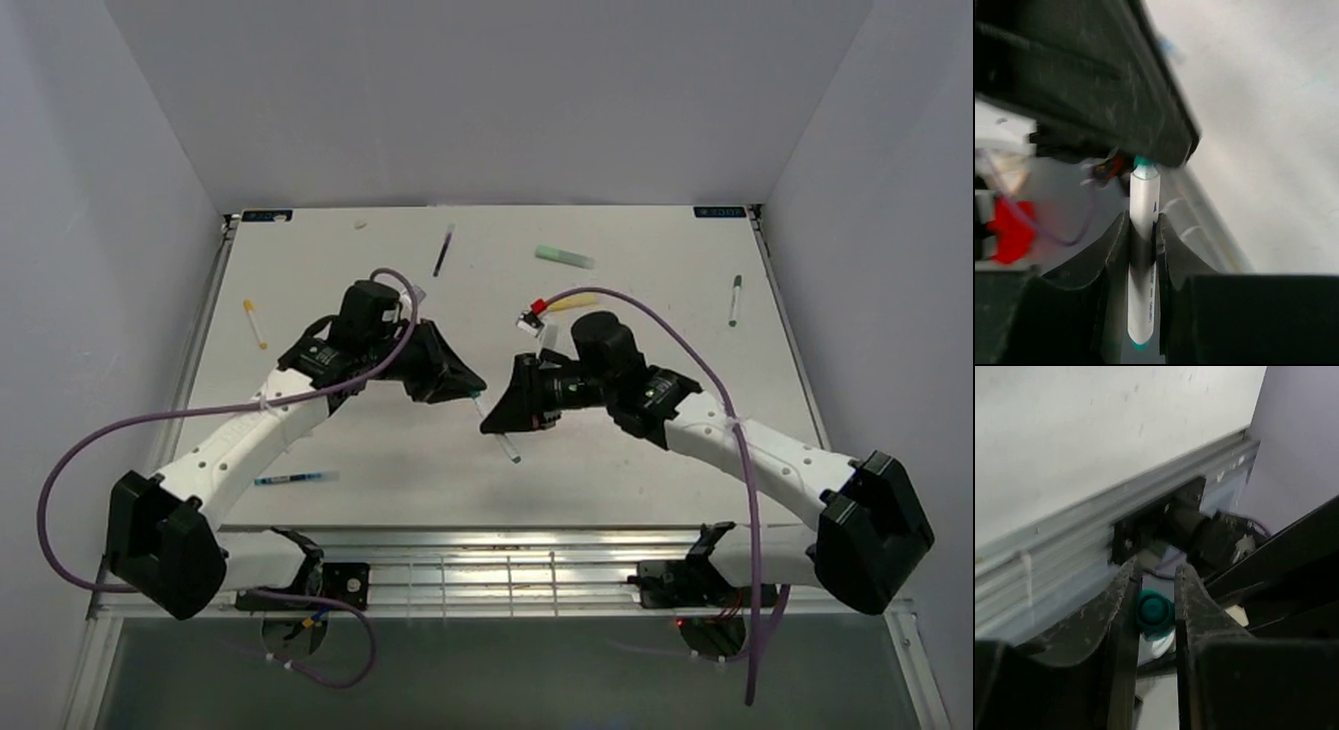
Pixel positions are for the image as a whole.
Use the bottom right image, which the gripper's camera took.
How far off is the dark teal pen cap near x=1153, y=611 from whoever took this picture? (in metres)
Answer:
roughly 0.133 m
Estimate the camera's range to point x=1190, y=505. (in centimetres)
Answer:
roughly 57.5 cm
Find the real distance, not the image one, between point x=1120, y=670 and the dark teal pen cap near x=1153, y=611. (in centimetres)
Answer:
roughly 4.2 cm
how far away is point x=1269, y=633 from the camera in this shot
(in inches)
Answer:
roughly 6.8 in
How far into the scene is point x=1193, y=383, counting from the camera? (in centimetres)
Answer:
roughly 48.9 cm
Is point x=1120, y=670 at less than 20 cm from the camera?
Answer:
yes
